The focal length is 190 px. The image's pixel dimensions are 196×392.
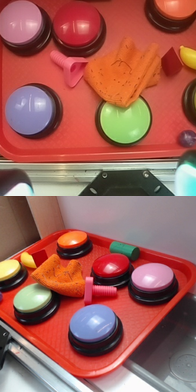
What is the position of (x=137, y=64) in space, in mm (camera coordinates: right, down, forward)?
(55, -48, 270)

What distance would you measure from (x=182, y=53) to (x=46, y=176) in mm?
284

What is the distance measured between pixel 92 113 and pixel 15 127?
0.375 ft

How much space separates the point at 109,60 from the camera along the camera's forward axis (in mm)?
299

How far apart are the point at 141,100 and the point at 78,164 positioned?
13.5 cm

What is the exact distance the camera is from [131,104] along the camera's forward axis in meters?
0.264

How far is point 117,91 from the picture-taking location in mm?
255

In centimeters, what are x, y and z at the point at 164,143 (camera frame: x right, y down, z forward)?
(10.4, 7.0, 28.7)

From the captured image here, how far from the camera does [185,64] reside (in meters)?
0.306

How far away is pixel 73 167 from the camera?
11.20 inches

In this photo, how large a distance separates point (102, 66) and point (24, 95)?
121 mm

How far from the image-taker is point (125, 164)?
0.280m

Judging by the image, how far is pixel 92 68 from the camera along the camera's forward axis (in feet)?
0.938

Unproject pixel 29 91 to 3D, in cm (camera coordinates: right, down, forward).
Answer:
(-9.7, -1.0, 27.3)

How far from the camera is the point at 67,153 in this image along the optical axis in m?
0.283

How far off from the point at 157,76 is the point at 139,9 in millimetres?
125

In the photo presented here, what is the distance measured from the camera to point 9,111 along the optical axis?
0.886 ft

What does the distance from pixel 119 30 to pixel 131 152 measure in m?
0.198
